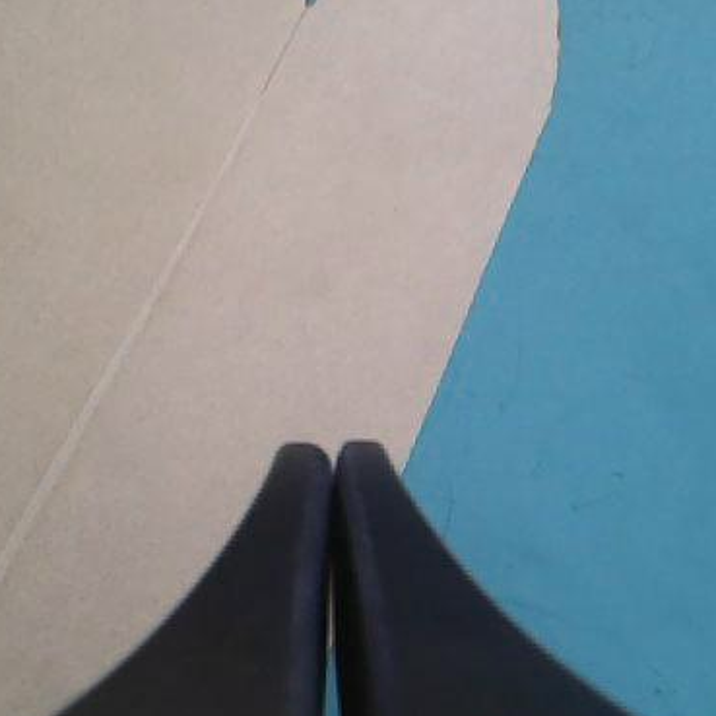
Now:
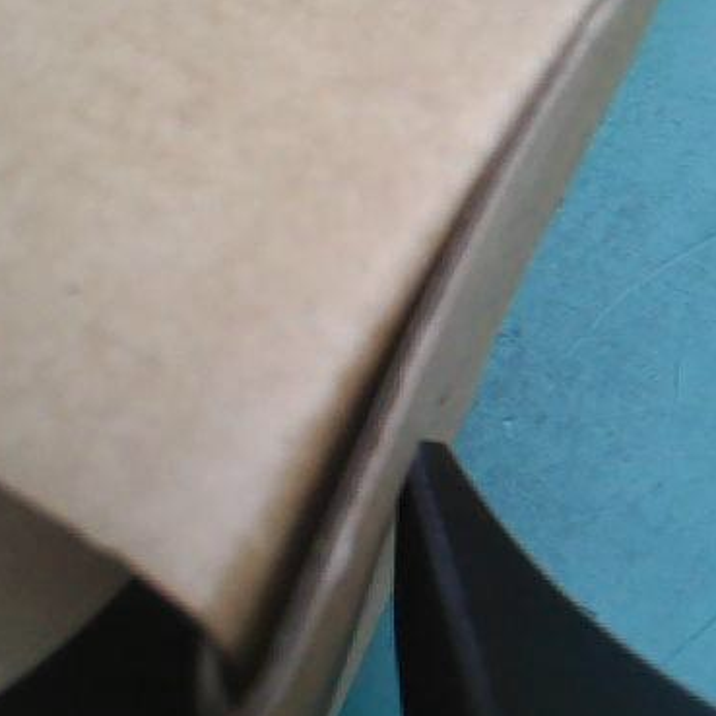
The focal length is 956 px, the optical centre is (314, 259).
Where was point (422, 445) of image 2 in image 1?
on the gripper
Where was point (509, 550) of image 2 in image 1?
on the gripper
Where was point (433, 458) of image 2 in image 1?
on the gripper
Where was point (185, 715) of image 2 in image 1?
on the gripper
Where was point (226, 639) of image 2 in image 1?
on the gripper
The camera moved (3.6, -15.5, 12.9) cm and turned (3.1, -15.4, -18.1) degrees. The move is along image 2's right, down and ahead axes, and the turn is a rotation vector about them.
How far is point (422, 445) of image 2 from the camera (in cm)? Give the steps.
Match in image 1: it moves with the camera, so can't triangulate
Depth by eye ≈ 11.6 cm
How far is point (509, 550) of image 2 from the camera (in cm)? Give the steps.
Match in image 1: it moves with the camera, so can't triangulate
Depth by eye ≈ 9.1 cm
